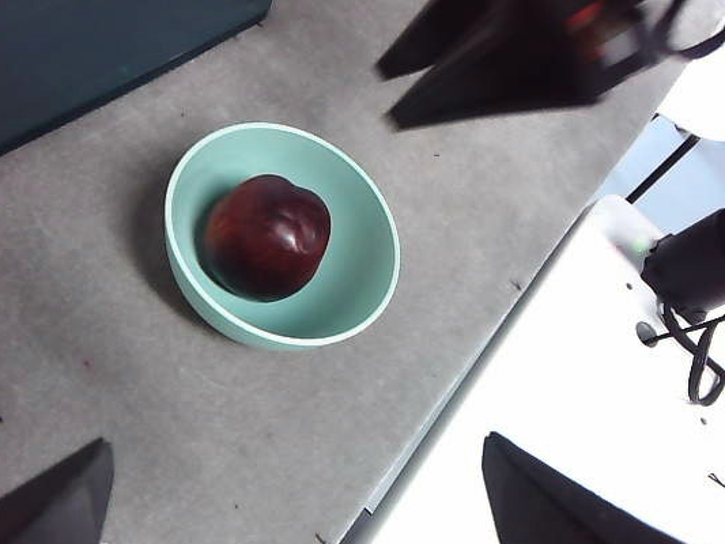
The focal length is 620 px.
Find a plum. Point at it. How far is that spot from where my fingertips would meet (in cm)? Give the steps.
Where the fingertips would meet: pixel (305, 452), depth ≈ 12.3 cm
Plum: pixel (270, 235), depth ≈ 28.8 cm
Ahead = object depth - fingertip depth = 28.8 - 12.3 = 16.5 cm
Right of the fingertips ≈ -1.5 cm
Down from the fingertips ≈ -6.2 cm
Distance = √(ahead² + right² + down²) = √(16.5² + (-1.5)² + (-6.2)²) = 17.7 cm
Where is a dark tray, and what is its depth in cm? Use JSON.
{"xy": [31, 46], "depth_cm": 33.9}
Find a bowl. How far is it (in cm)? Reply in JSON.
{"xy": [361, 256], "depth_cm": 33.5}
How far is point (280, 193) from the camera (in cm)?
29.6
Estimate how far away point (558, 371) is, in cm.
40.3
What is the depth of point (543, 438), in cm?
37.8
